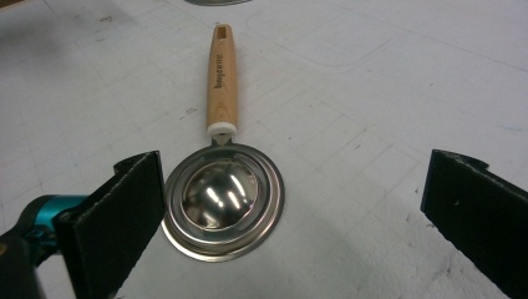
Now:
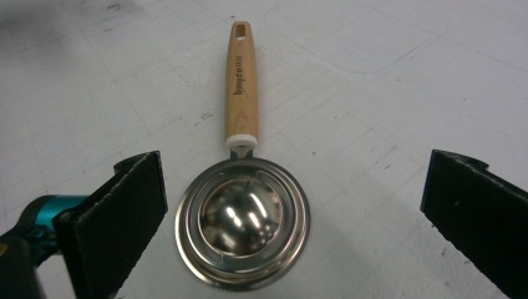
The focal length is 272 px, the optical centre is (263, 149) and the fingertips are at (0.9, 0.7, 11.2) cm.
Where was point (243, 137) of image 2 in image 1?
[222, 125]
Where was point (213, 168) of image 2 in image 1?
[195, 154]
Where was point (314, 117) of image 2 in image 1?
[291, 107]
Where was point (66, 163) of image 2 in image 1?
[59, 159]
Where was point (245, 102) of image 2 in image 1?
[225, 94]
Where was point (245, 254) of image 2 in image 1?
[224, 227]
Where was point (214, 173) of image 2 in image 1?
[196, 158]
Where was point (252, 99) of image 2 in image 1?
[231, 91]
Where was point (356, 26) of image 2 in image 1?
[332, 26]
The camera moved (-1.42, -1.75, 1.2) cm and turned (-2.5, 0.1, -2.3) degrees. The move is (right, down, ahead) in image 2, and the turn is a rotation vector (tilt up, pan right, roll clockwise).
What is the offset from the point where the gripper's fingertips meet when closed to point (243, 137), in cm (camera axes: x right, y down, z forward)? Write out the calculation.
In image 1: (222, 125)
Lens distortion: small
With the camera's turn undone = (222, 125) rotated by (2.5, -0.1, 2.3) degrees = (223, 111)
Shift in y = 111 − 137 = -26 px
Pixels from centre = 111 − 149 = -38 px
Depth = (focal length × move down − pixels from centre × move ahead) ÷ shift = (272 × (-1.75) − (-38) × 1.2) ÷ (-26) = (-476 − (-45.6)) ÷ (-26) = -430.4 ÷ (-26) = 16.6 cm
Right of the camera = (x − centre x) × depth ÷ focal length = (243 − 263) × 16.6 ÷ 272 = -1.2 cm
Down from the camera = (y − centre y) × depth ÷ focal length = (137 − 149) × 16.6 ÷ 272 = -0.7 cm
From the fingertips = (right, down, depth) − fingertips = (-1.2, -0.7, 16.6) − (0.9, 0.7, 11.2) = (-2.1, -1.4, 5.4) cm
Between the fingers? no
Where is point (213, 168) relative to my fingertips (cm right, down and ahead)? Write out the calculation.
In image 1: (195, 154)
Lens distortion: small
With the camera's turn undone = (195, 154) rotated by (2.5, -0.1, 2.3) degrees = (195, 139)
Shift in y = 139 − 168 = -29 px
Pixels from centre = 139 − 149 = -10 px
Depth = (focal length × move down − pixels from centre × move ahead) ÷ shift = (272 × (-1.75) − (-10) × 1.2) ÷ (-29) = (-476 − (-12)) ÷ (-29) = -464 ÷ (-29) = 16.0 cm
Right of the camera = (x − centre x) × depth ÷ focal length = (213 − 263) × 16.0 ÷ 272 = -2.9 cm
Down from the camera = (y − centre y) × depth ÷ focal length = (168 − 149) × 16.0 ÷ 272 = 1.1 cm
From the fingertips = (right, down, depth) − fingertips = (-2.9, 1.1, 16.0) − (0.9, 0.7, 11.2) = (-3.8, 0.4, 4.8) cm
Between the fingers? no
